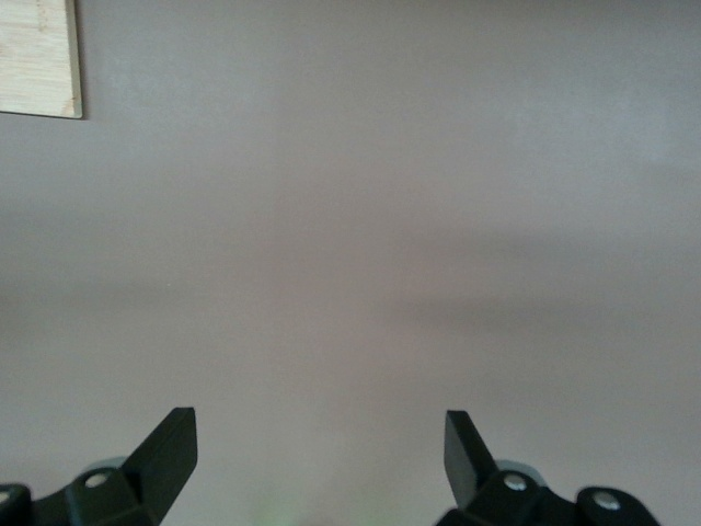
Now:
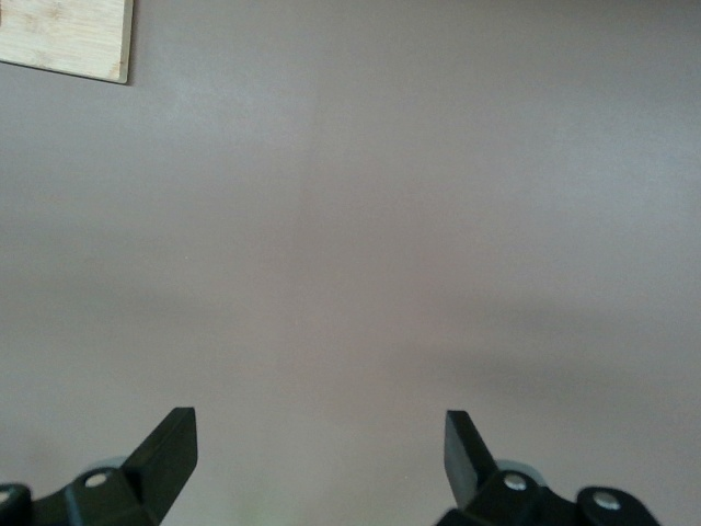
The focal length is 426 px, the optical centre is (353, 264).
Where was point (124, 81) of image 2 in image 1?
[79, 116]
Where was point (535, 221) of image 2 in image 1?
[500, 214]
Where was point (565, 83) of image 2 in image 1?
[518, 80]
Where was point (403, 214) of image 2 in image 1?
[376, 220]
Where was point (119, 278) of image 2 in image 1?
[105, 311]
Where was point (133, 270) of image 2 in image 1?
[117, 301]
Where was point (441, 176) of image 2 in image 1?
[409, 181]
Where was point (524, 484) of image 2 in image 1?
on the gripper
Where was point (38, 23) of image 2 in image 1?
out of view
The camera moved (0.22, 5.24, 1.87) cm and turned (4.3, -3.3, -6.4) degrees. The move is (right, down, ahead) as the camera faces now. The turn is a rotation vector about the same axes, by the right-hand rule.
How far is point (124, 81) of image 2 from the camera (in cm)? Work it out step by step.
Match in image 1: (79, 116)
Lens distortion: small
Corrected for the turn = (79, 116) rotated by (-4.3, 3.3, 6.4) degrees = (134, 129)
Shift in y = 129 - 81 = 48 px
Pixels from centre = 129 - 264 = -135 px
Depth = (focal length * move down - pixels from centre * move ahead) / shift = (426 * 5.24 - (-135) * 1.87) / 48 = (2232.24 - (-252.45)) / 48 = 2484.69 / 48 = 51.8 cm
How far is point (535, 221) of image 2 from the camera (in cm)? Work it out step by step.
Match in image 1: (500, 214)
Lens distortion: small
Corrected for the turn = (500, 214) rotated by (-4.3, 3.3, 6.4) degrees = (530, 264)
Shift in y = 264 - 221 = 43 px
Pixels from centre = 264 - 264 = 0 px
Depth = (focal length * move down - pixels from centre * move ahead) / shift = (426 * 5.24 - 0 * 1.87) / 43 = (2232.24 - 0) / 43 = 2232.24 / 43 = 51.9 cm
